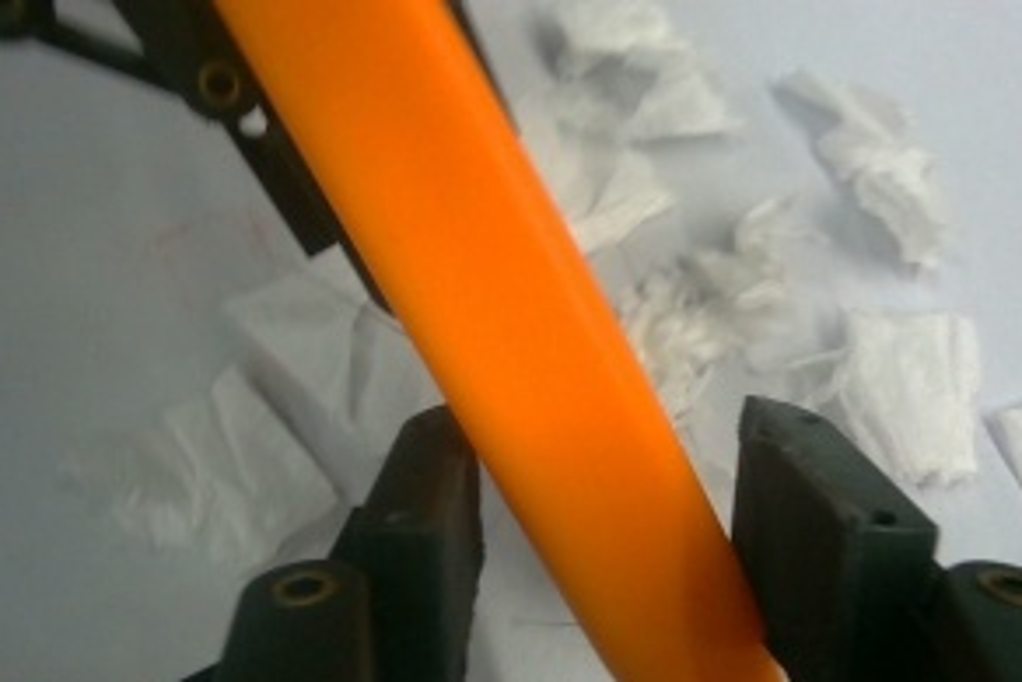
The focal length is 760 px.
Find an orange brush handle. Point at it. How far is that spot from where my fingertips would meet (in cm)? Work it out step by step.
Where the fingertips would meet: pixel (601, 463), depth ~ 11.2 cm
Orange brush handle: pixel (365, 61), depth ~ 7.4 cm
Forward = object depth - fingertip depth = 7.4 - 11.2 = -3.8 cm
Right of the fingertips ~ -2.6 cm
Down from the fingertips ~ -4.1 cm
Straight-line distance = sqrt(forward**2 + right**2 + down**2) = sqrt((-3.8)**2 + (-2.6)**2 + (-4.1)**2) = 6.2 cm
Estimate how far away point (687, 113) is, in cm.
22.0
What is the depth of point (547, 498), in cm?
8.3
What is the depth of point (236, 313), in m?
0.183
